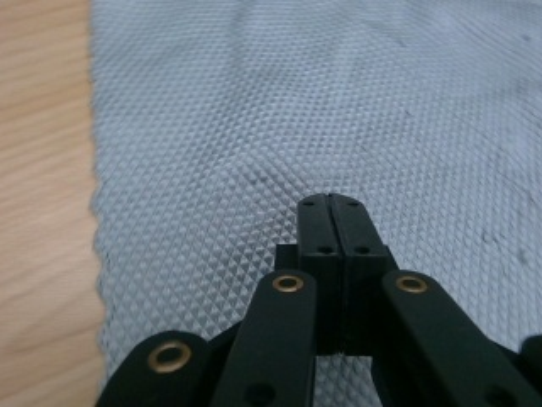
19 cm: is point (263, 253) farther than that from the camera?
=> no
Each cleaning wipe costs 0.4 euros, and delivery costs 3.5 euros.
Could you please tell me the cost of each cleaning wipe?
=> Each cleaning wipe costs 0.4 euros.
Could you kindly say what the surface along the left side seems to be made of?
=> It seems to be made of wood.
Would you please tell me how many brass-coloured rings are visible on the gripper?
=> There are three brass-coloured rings visible.
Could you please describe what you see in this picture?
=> A black gripper with its jaws closed reaches in from the bottom of the view. Beneath it lies a textured grey-blue cloth with a zigzag edge, spread over a light wooden surface that shows on the left.
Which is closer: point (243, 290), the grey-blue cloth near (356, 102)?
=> point (243, 290)
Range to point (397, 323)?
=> 6.1 cm from the camera.
